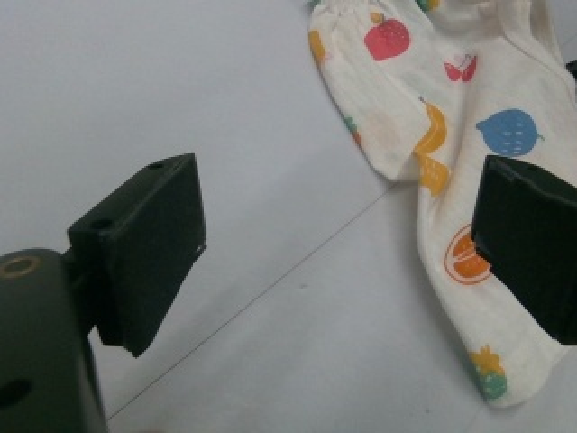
1. Who's closer to the camera, the spot at pixel <42, 298> or the spot at pixel <305, 370>?
I'd say the spot at pixel <42, 298>.
2. Who's closer to the camera, the spot at pixel <31, 291> or the spot at pixel <4, 204>?
I'd say the spot at pixel <31, 291>.
3. Who's closer to the camera, the spot at pixel <22, 298> or the spot at pixel <251, 27>?
I'd say the spot at pixel <22, 298>.
4. Give the depth of the spot at pixel <65, 293> relative to the camera. [mm]
About 65 mm from the camera.
